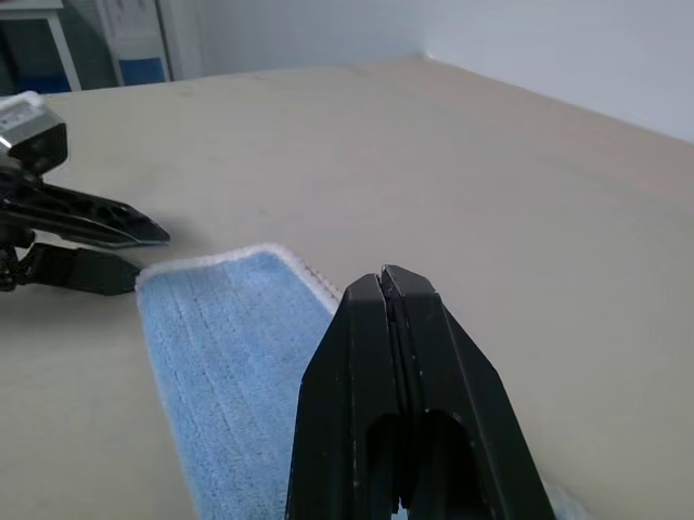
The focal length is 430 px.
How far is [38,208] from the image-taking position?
230mm

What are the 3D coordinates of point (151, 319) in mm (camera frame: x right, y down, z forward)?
(-111, 35, 249)

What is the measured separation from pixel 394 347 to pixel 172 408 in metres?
0.168

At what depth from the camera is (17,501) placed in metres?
0.168

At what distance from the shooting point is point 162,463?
0.178m

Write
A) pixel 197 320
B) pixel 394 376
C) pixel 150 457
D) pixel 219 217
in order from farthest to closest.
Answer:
pixel 219 217
pixel 197 320
pixel 150 457
pixel 394 376

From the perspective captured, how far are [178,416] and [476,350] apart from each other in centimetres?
17.0

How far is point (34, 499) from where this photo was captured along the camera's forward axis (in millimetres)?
167

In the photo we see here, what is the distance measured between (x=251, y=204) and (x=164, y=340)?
162 millimetres

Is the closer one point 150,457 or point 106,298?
point 150,457

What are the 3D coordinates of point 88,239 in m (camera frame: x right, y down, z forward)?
(-0.153, -0.012, 0.257)

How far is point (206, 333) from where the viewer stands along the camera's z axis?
0.240 meters

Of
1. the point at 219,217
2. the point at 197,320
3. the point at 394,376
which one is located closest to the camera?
the point at 394,376

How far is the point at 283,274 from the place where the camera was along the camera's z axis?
0.930 ft

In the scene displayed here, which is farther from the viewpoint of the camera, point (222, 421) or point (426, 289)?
point (222, 421)

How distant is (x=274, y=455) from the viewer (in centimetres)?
18.1

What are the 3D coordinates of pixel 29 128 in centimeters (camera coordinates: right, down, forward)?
(-17.5, -7.4, 23.7)

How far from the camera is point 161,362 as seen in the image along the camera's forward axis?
22.4 cm

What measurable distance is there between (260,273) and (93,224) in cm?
10.3

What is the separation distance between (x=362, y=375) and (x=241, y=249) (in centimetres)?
25.3

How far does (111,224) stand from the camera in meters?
0.259

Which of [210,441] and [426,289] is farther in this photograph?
[210,441]

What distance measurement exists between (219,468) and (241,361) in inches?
2.29
